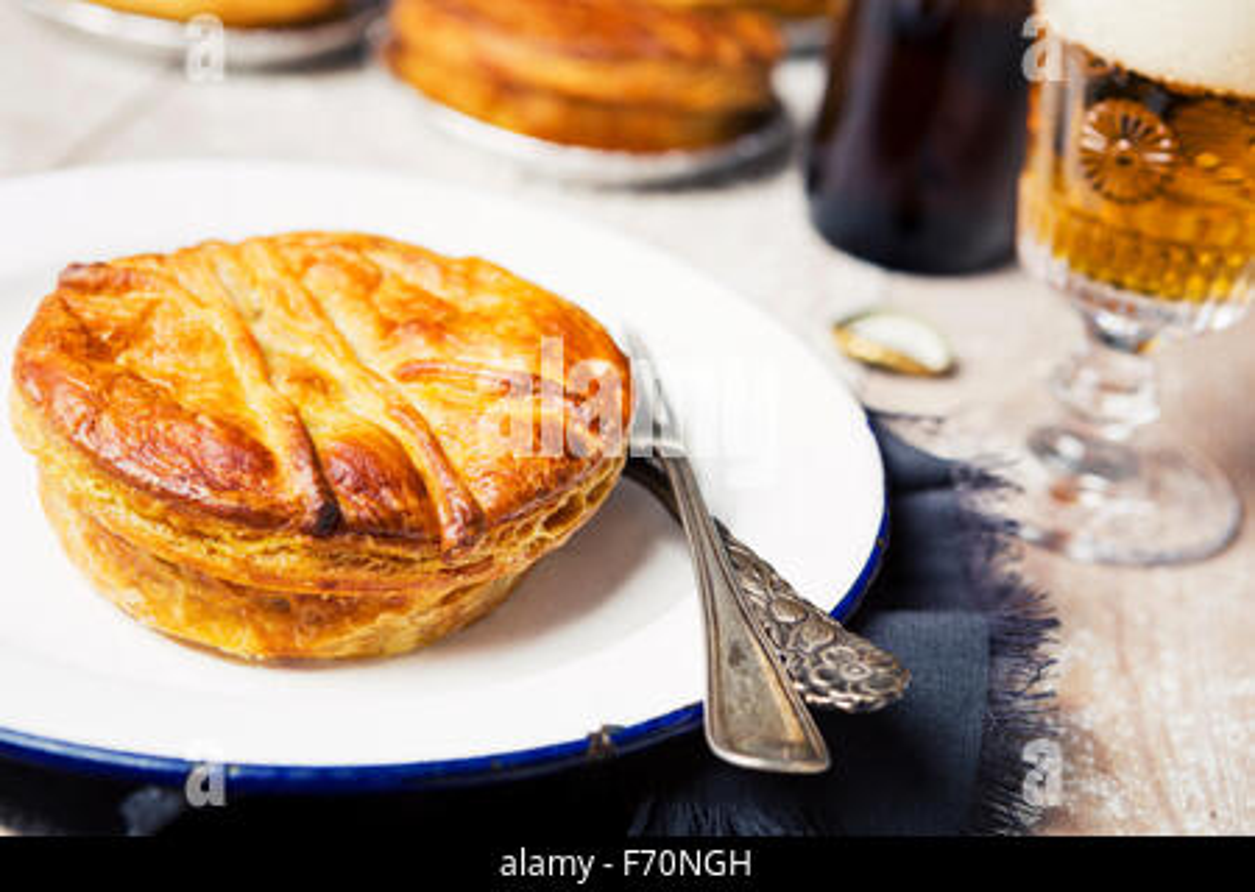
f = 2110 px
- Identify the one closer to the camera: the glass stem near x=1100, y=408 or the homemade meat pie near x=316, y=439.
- The homemade meat pie
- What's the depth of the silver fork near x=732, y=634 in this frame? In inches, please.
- 16 inches
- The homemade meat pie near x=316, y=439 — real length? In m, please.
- 0.12 metres
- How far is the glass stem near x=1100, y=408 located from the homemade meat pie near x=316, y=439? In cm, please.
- 24 centimetres
